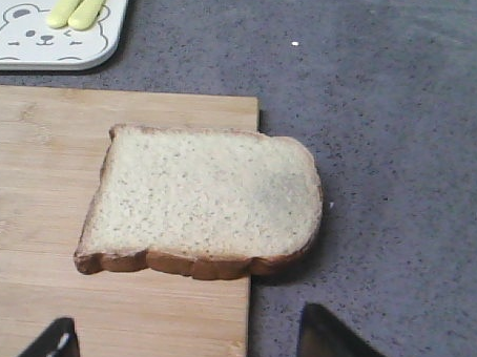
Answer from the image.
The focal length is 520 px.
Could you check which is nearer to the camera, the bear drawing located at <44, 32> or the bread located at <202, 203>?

The bread.

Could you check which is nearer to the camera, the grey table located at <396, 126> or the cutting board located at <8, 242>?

The cutting board.

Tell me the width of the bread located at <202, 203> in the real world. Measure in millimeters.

Approx. 137mm.

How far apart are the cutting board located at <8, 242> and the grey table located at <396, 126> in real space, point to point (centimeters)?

Approx. 28.6cm.

